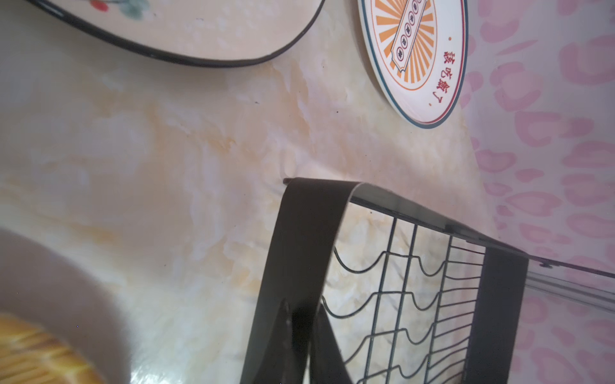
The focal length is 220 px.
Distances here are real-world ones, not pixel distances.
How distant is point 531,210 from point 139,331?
0.65 metres

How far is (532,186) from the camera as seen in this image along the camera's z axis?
1.306 feet

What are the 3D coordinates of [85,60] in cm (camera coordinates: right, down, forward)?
(-9.1, -5.3, 9.2)

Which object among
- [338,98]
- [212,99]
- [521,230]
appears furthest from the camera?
[521,230]

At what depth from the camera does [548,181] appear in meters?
0.38

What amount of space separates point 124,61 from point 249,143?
6.7cm

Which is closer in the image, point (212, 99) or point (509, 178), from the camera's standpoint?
point (212, 99)

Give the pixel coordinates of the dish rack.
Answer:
(309, 233)

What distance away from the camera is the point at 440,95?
24.9 centimetres

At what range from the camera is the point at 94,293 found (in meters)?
0.10

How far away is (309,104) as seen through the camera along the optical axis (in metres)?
0.16

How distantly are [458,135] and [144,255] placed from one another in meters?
0.37

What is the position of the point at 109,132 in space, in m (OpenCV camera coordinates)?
(-0.086, -0.025, 0.098)

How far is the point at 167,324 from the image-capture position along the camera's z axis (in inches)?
4.60

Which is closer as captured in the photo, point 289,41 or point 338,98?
point 289,41

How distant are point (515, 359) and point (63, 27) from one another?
887mm

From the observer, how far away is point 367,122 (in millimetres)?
194

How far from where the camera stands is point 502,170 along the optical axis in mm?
406
